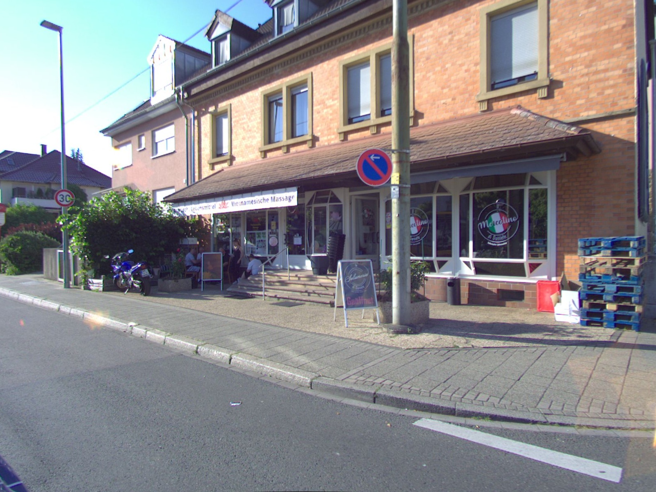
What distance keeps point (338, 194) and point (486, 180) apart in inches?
158

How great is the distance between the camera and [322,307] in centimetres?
937

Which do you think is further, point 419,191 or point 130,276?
point 130,276

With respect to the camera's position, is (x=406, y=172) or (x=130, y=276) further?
(x=130, y=276)

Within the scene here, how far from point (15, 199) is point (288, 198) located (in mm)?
36740

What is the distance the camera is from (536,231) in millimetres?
8754

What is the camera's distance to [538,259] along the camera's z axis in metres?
8.60

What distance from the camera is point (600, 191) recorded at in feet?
26.4

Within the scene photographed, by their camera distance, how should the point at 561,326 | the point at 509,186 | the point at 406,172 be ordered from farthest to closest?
the point at 509,186, the point at 561,326, the point at 406,172

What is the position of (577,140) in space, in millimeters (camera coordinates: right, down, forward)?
(4093, -1682, 6967)

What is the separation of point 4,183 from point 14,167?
20.3 ft

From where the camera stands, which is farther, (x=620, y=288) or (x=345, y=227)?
(x=345, y=227)

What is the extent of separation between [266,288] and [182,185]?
869 centimetres

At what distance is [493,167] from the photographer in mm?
7949

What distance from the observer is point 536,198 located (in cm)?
847

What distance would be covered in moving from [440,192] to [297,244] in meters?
5.02

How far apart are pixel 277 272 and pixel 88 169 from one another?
42486 millimetres

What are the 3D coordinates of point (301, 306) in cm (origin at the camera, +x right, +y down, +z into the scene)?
(-62, 136, 942)

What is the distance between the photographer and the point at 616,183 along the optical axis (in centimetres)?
789

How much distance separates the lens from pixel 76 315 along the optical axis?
365 inches

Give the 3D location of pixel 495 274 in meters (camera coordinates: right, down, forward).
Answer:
(3.66, 0.61, 9.19)

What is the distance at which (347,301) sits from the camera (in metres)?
8.05

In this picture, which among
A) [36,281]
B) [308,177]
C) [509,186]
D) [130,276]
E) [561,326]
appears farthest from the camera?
[36,281]
